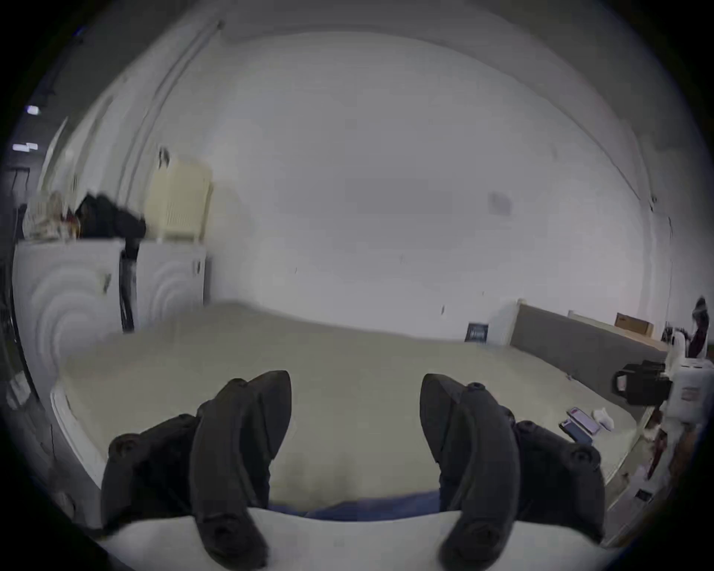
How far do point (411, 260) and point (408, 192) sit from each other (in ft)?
1.394

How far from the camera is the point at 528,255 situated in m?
1.260

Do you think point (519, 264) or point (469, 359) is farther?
point (519, 264)

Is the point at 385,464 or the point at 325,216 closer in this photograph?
the point at 385,464

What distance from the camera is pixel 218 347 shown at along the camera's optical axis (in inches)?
25.52

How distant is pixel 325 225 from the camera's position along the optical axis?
1230mm

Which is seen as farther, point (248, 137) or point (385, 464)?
point (248, 137)

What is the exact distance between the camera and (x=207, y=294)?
127.7 cm

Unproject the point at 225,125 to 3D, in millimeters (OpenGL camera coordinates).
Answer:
(-1027, 1254, -1109)

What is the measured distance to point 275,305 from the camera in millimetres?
1282

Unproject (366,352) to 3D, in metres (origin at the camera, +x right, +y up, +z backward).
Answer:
(0.042, -0.295, -0.914)

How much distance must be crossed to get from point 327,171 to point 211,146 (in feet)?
3.329

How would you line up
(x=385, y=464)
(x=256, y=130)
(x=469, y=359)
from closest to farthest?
(x=385, y=464)
(x=469, y=359)
(x=256, y=130)

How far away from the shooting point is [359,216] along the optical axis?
4.018ft

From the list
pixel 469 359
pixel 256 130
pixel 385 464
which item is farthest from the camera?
pixel 256 130

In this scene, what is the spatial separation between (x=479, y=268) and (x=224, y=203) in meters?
1.801

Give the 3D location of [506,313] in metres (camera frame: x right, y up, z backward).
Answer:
(1.105, -0.202, -1.306)

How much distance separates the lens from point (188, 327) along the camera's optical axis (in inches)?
27.97

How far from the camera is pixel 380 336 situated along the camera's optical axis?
3.862ft

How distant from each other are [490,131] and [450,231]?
0.975m

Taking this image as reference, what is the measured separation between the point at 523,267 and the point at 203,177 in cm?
234.4

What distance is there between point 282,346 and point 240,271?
74.2cm

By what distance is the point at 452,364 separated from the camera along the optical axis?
880 millimetres
